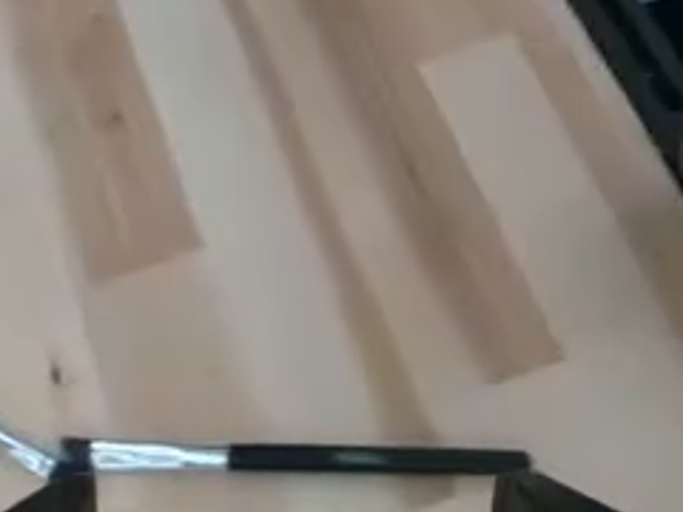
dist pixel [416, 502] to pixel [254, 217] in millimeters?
104 mm
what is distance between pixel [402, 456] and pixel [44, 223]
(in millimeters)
141 mm
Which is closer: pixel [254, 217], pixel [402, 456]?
pixel [402, 456]
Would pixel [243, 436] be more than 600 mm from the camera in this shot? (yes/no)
no
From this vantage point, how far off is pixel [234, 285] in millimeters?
288 mm
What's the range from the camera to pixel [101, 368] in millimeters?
277 mm
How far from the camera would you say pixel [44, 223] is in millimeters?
301 mm
